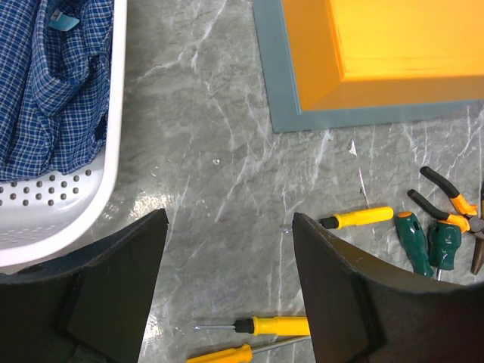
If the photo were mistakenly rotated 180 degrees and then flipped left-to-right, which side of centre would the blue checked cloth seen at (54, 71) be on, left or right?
left
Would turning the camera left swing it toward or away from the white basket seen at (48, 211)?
toward
